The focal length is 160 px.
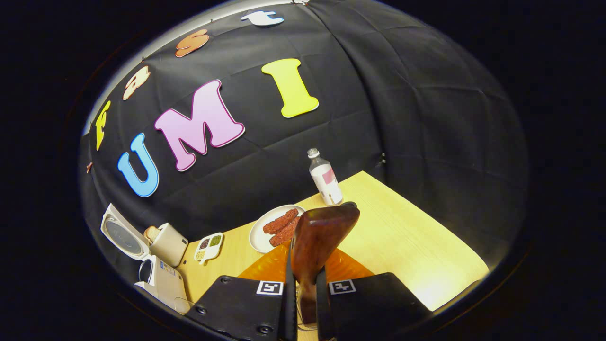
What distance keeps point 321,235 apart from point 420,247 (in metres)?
0.299

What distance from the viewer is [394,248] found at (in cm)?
23.9

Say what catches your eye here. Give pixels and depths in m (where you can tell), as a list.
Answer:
- spoon [317, 234]: 0.065 m
- rice cooker [159, 279]

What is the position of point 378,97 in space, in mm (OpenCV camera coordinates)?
(361, -426, 589)

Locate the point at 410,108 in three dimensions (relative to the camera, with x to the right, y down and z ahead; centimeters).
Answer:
(45.5, -32.3, 47.2)

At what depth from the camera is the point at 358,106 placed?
643 millimetres

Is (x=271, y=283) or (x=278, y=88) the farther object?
(x=278, y=88)

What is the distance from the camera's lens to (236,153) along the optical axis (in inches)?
21.72

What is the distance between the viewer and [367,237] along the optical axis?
30.0 cm

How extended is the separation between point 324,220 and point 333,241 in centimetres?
1.5

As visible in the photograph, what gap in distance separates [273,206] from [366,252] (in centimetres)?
48.6

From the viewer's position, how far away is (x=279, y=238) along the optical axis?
398 mm

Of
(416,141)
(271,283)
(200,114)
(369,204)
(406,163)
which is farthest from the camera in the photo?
(406,163)

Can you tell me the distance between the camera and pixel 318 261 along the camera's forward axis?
0.234 ft

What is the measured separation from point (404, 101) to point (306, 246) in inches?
28.27

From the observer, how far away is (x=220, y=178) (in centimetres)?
55.9

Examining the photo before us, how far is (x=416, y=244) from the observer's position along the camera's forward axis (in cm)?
21.6

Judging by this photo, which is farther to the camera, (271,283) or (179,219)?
(179,219)
